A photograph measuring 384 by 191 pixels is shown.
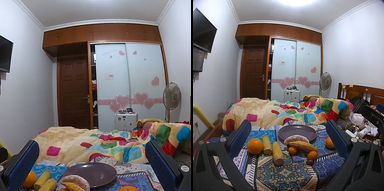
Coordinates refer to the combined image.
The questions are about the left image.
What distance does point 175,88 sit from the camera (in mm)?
1696

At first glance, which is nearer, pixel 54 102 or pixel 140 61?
pixel 140 61

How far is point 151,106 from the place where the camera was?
220.2 centimetres

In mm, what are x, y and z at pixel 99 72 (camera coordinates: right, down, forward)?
(80, -437, 2377)

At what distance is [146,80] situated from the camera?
7.395ft

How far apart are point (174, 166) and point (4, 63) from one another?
172.2 cm

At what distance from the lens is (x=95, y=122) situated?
2362 millimetres

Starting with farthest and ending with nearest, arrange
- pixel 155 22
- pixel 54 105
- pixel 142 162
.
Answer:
pixel 54 105 → pixel 155 22 → pixel 142 162

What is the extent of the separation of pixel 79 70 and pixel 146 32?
1.81 m

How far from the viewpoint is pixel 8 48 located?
4.170 feet

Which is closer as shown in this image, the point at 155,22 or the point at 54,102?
the point at 155,22

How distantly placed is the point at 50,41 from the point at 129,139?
2.50 meters

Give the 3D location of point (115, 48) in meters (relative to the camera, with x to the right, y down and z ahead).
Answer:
(0.398, -0.944, 2.364)

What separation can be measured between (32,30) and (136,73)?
217.5cm

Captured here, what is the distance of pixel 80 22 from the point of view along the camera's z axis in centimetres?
238.5

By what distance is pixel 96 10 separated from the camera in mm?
2013

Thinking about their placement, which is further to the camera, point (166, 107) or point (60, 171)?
point (166, 107)

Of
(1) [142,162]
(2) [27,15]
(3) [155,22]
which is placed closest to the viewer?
(1) [142,162]

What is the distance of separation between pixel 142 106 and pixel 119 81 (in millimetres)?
639

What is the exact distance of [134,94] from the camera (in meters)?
2.26

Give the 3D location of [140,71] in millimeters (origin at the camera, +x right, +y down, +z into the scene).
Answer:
(867, -464, 2278)

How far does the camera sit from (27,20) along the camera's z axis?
5.728 feet

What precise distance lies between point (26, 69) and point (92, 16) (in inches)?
64.81
